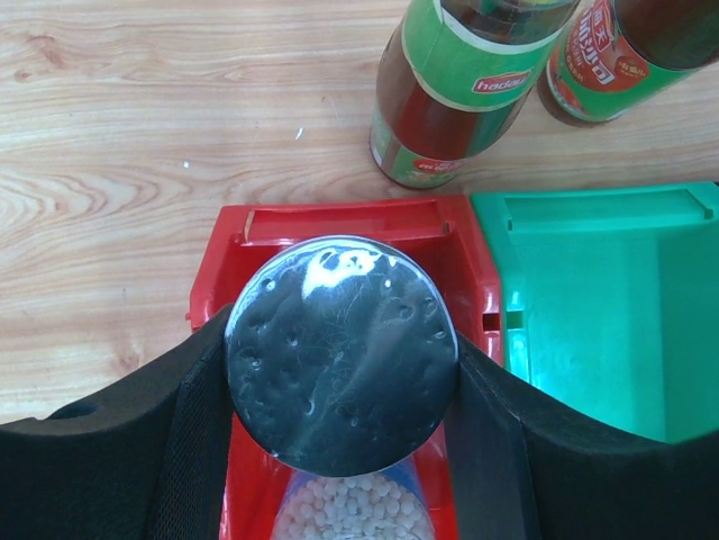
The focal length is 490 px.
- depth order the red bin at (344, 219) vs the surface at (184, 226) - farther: The surface at (184, 226).
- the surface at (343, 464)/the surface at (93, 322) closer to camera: The surface at (343, 464).
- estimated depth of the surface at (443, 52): 12 cm.
